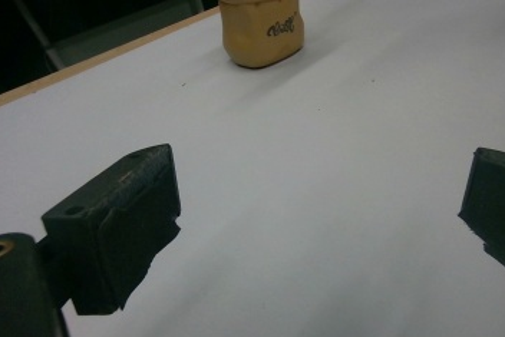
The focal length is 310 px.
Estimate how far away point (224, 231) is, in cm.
17.2
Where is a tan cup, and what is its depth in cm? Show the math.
Position in the image: (263, 26)
Opposite edges: (224, 33), (303, 33)
Size in the image = 303 - 224 = 79 px
Real size ~ 7.8 cm
Depth = focal length * real size / size in the image = 310 * 7.8 / 79 = 30.6 cm
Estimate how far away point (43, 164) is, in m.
0.24
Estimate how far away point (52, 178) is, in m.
0.22
